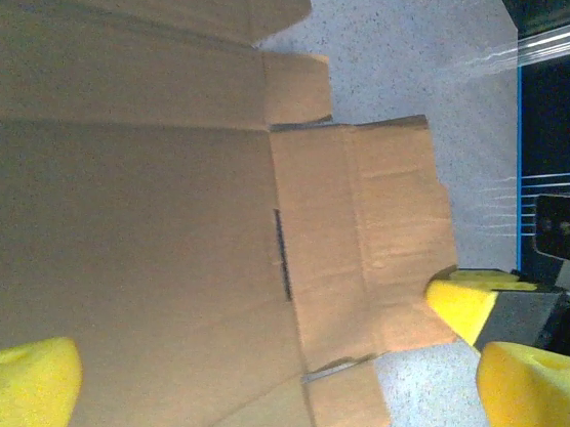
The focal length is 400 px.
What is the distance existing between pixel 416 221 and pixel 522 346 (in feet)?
0.591

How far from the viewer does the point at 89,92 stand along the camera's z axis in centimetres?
17.2

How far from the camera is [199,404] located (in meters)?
0.208

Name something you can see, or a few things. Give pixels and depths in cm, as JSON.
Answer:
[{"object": "paper box", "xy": [149, 226], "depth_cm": 19.1}]

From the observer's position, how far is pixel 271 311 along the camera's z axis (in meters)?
0.250

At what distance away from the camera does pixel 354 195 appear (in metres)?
0.260

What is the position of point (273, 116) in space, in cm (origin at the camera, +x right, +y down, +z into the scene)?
(-0.8, -6.3, 25.9)

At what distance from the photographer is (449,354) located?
46.4cm

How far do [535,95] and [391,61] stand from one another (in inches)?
22.64

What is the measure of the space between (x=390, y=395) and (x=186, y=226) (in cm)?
26.2

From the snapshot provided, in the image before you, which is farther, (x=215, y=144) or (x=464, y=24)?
(x=464, y=24)

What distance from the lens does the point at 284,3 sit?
271mm

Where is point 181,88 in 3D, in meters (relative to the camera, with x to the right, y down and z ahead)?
(-0.054, -0.066, 0.208)

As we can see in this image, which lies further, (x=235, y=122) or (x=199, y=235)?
(x=235, y=122)

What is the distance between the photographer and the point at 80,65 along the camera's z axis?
0.170 meters

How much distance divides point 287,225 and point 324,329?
0.240 feet

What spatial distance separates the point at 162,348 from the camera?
19.4 cm

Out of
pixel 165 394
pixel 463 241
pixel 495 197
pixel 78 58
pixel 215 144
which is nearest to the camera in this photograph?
pixel 78 58
